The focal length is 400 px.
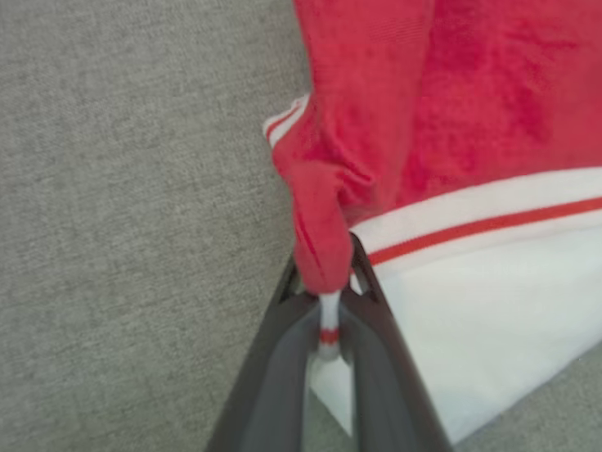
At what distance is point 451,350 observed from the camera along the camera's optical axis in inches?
4.30

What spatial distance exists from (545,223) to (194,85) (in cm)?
11.3

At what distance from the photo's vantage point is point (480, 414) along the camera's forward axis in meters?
0.110

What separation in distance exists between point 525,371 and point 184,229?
0.106 metres

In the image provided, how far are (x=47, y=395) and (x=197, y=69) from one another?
102 millimetres

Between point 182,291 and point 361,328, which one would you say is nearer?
point 361,328

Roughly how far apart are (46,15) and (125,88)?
0.037 metres

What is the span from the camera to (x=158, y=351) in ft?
0.361

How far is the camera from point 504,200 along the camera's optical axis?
4.53 inches

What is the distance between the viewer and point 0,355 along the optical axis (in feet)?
0.356

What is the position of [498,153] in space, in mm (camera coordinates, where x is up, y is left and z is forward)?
(22, -59, 116)

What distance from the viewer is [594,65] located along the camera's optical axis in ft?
0.381

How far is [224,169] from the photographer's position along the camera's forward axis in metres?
0.119

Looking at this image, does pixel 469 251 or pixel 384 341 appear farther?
pixel 469 251

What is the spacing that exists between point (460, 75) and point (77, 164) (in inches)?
4.58

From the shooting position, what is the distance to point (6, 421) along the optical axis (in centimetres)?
10.6

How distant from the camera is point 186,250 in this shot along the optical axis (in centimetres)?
11.4

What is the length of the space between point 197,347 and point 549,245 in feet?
0.344

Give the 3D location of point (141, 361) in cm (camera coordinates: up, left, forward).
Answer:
(-3.7, 4.3, 11.0)

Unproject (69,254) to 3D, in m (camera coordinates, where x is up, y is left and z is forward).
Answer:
(-0.008, 0.065, 0.113)
